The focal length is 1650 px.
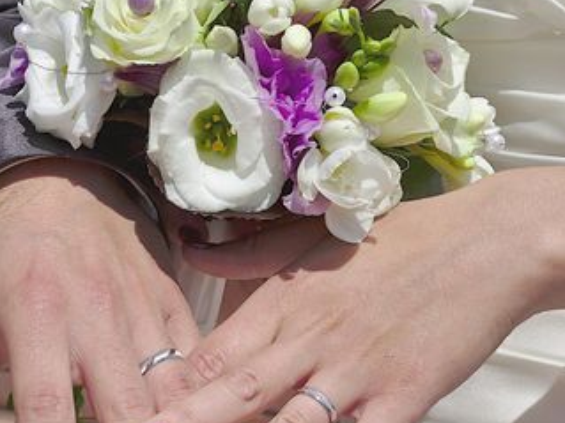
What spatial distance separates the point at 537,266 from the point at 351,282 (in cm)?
16

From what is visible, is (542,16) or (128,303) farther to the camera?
(542,16)

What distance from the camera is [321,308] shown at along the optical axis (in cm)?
139

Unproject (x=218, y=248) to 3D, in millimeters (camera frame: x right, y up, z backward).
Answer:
(-56, -33, -1466)

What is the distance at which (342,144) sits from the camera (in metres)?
1.39

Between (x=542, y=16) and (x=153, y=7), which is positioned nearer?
(x=153, y=7)

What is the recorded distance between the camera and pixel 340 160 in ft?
4.52

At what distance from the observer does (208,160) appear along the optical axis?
1426 mm

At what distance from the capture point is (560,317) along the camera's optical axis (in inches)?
69.8

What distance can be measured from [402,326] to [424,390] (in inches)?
2.2

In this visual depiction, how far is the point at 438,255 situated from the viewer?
1.40 meters

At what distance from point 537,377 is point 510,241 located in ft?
1.32

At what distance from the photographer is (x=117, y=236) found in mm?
1502

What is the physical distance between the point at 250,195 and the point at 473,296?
0.68 ft

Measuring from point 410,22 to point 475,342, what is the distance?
302mm

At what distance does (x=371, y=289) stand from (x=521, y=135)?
0.44 m

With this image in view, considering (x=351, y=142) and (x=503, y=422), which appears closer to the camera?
(x=351, y=142)

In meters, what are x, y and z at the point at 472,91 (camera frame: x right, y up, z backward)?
(0.21, 0.13, -1.81)

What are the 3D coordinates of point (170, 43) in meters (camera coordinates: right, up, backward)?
(-0.09, 0.14, -1.40)

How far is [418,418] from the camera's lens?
1407 mm

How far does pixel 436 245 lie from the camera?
1.41 metres
